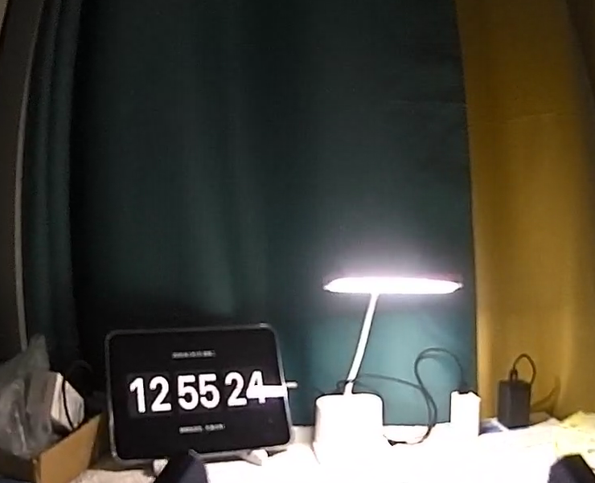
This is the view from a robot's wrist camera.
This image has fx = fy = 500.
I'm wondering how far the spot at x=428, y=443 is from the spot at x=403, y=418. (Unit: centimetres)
5.9
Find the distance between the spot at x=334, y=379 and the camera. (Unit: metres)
0.719
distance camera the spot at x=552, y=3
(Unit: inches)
24.7
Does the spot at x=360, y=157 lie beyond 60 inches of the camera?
No
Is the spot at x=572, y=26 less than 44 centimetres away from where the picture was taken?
No
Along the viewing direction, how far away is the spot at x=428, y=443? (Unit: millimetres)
660
